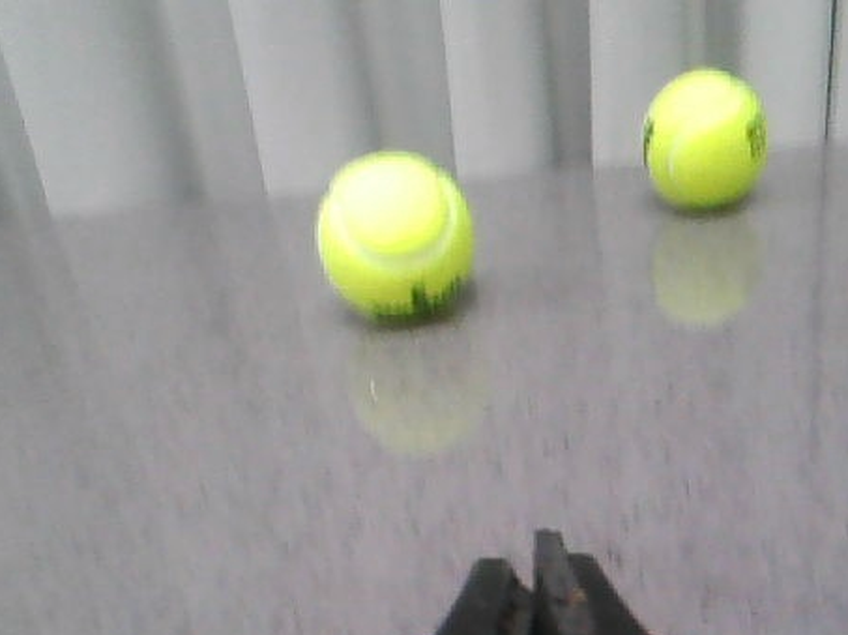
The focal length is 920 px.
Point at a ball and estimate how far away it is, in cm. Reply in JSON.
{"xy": [392, 223], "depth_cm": 37.9}
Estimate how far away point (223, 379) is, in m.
0.376
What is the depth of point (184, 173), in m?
0.656
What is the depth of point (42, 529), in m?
0.287
